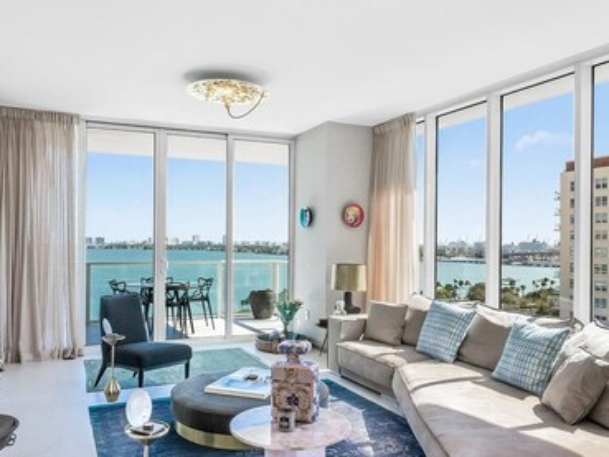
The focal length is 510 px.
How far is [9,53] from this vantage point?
3904mm

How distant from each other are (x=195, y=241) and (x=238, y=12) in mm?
3785

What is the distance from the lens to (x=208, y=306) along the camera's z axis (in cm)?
685

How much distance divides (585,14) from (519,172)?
5.45ft

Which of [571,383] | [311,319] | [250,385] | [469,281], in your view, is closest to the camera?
[571,383]

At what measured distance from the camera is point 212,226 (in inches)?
263

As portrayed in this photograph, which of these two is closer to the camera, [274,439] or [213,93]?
[274,439]

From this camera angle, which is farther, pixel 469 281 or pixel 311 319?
pixel 311 319

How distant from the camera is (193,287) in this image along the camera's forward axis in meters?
6.70

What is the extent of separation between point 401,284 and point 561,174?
2057 millimetres

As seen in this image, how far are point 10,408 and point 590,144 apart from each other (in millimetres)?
5026

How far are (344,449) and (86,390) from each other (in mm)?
2520

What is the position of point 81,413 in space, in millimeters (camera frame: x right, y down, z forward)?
(-1733, 1439, 3799)

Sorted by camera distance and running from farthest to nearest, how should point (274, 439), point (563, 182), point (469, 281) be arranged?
point (469, 281) → point (563, 182) → point (274, 439)

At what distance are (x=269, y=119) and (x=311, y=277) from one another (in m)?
2.02

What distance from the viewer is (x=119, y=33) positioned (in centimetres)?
355

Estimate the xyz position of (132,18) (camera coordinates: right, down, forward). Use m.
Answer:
(-1.12, -1.36, 3.33)

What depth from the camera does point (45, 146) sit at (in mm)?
5503

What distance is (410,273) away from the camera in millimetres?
5687

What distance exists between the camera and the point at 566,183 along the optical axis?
4271 millimetres

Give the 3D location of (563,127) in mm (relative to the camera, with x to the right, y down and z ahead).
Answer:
(2160, -831, 4375)

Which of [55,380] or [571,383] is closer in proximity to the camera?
[571,383]

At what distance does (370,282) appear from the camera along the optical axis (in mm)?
6036
